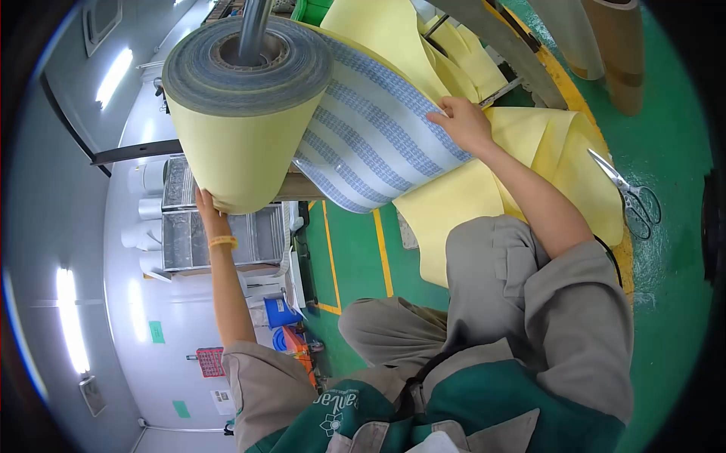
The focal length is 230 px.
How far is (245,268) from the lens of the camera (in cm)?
239.2

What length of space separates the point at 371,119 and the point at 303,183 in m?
0.318

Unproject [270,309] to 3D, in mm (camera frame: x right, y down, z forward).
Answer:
(-1103, 955, 2479)

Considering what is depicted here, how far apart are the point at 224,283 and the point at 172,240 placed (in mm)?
2634

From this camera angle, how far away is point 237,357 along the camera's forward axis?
27.1 cm

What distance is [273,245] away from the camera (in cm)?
275.9

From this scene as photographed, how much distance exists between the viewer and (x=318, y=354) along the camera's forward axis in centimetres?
205.8

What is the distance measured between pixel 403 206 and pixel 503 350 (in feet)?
1.619

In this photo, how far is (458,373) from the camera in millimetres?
194

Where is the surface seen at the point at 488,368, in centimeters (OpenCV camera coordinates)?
(12.1, 13.8, 17.5)

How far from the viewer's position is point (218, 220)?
0.404 meters

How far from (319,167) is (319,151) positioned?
4.4 cm

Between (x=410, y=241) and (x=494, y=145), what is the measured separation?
0.541 meters

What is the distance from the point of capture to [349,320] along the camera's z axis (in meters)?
0.452

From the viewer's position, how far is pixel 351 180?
19.74 inches

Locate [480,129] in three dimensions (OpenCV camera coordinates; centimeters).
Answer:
(15.7, -13.4, 26.8)

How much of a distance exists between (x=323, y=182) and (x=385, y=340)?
1.243ft

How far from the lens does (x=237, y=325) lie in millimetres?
325
